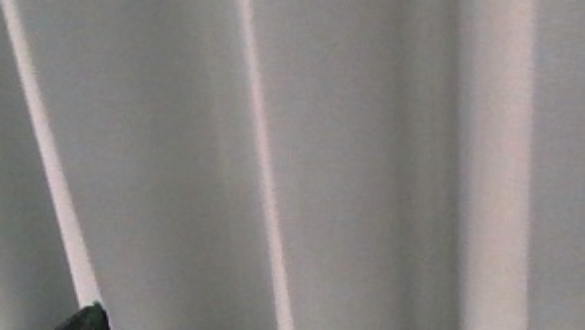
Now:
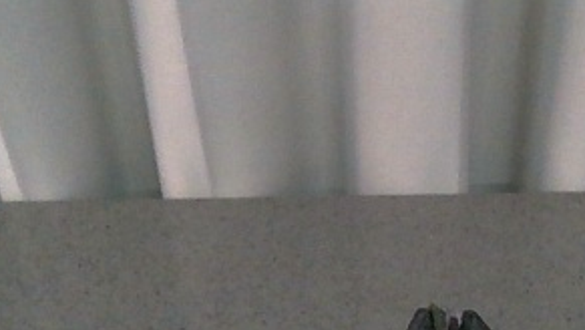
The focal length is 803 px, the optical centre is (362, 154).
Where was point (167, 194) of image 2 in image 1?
out of view
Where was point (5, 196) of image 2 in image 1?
out of view
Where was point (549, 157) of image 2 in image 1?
out of view
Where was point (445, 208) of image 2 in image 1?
out of view
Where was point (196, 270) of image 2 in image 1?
out of view
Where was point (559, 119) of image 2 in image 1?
out of view
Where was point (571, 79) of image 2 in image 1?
out of view
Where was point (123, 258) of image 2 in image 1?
out of view
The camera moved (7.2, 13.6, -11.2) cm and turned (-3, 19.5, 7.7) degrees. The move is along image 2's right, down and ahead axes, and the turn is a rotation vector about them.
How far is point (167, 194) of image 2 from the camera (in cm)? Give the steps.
Same point in image 1: out of view, so can't triangulate
Depth by eye ~ 67.2 cm
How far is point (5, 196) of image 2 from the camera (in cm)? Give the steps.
Same point in image 1: out of view, so can't triangulate
Depth by eye ~ 66.1 cm
